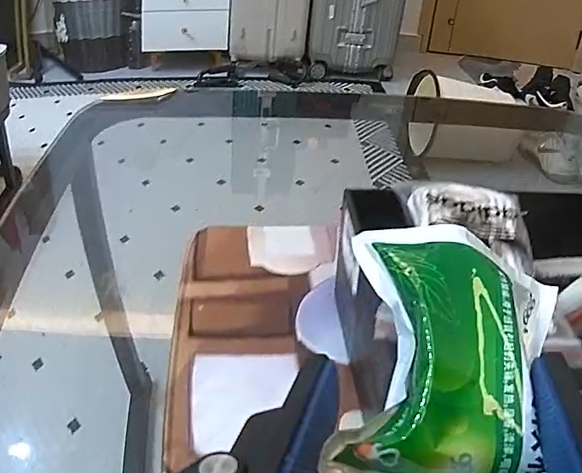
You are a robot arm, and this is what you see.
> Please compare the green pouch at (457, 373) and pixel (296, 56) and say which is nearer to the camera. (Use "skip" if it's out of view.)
green pouch at (457, 373)
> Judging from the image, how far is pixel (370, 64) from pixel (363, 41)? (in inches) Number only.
3.9
